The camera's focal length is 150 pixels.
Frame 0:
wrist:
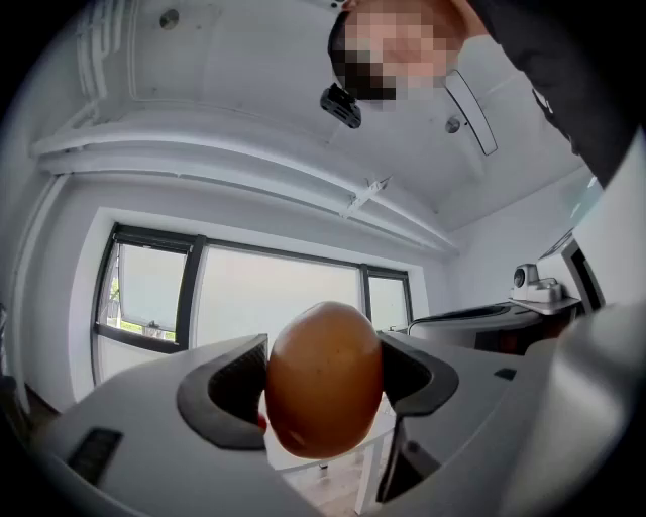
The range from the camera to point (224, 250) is 117.2 cm.
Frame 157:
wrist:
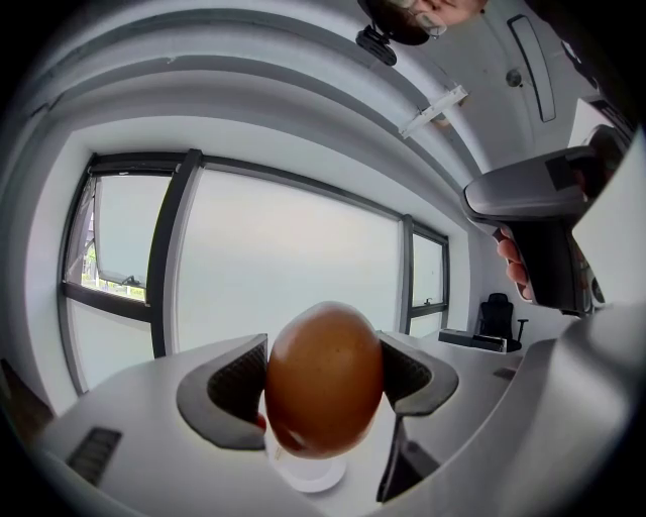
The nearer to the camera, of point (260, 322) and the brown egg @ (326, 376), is the brown egg @ (326, 376).
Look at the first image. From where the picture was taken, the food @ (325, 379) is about 6.8 cm away.
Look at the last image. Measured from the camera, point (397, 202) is 107.8 cm away.
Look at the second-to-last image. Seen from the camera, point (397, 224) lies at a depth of 135.8 cm.
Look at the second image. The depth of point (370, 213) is 119.7 cm.
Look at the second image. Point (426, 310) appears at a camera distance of 136.2 cm.
